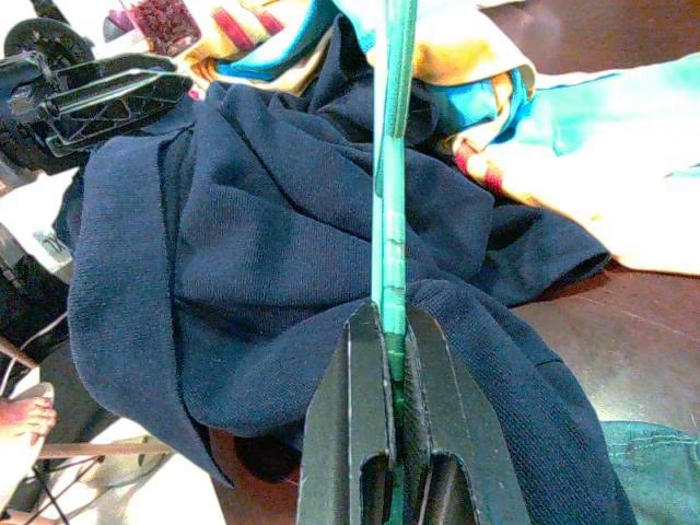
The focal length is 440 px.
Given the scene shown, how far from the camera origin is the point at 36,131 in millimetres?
212

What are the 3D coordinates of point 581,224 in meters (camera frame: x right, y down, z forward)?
(0.119, -0.016, 0.224)

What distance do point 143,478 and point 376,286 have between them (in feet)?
4.57

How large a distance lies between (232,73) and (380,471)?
11.86 inches

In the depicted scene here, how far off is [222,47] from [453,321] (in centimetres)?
25.7

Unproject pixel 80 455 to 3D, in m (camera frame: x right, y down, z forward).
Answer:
(-0.600, 0.448, 0.987)

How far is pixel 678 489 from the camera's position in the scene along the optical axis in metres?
0.16

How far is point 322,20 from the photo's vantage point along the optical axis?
0.26 meters

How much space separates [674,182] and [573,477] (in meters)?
0.17

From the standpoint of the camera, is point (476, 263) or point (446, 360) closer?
point (446, 360)

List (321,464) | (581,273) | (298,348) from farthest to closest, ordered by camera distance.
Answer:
(581,273)
(298,348)
(321,464)

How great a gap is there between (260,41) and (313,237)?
0.660 feet

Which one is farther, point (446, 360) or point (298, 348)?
point (298, 348)

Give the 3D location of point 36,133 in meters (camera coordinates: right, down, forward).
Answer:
(-0.150, -0.059, 0.213)

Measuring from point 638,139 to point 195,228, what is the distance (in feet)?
0.85

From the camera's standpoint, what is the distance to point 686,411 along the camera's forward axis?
6.99 inches

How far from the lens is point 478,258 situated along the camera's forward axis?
228 millimetres

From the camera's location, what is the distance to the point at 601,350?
0.21m

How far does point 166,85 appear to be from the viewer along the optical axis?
23.4cm

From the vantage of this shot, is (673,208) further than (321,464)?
Yes

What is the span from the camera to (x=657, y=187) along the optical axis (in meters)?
0.23

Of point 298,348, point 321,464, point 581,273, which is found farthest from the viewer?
point 581,273

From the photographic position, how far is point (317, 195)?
0.20 m
